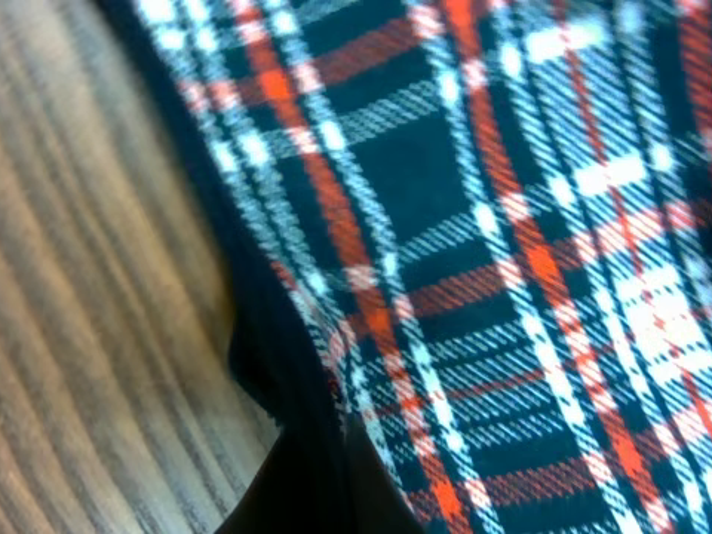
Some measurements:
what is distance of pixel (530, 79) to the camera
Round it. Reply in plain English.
8 cm from the camera.
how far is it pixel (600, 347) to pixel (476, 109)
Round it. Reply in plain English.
I'd say 5 cm.
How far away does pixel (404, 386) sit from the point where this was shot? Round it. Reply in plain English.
Roughly 9 cm.
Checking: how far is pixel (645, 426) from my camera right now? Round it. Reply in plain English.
It's about 9 cm away.
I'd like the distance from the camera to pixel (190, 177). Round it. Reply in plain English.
9 cm from the camera.
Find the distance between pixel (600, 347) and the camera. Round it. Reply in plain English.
Approximately 9 cm.
